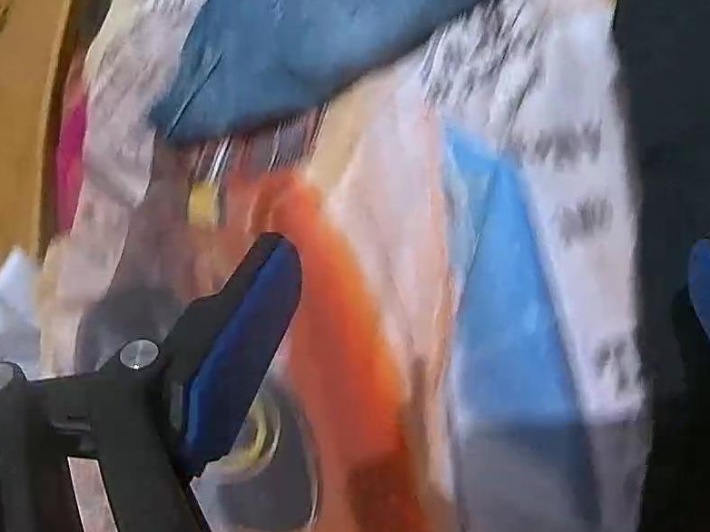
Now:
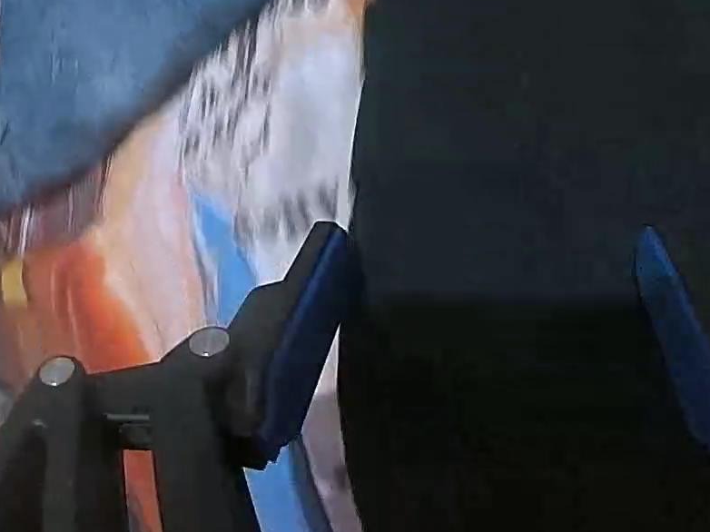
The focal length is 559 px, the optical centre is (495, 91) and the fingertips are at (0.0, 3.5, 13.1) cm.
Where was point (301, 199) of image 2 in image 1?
[573, 134]
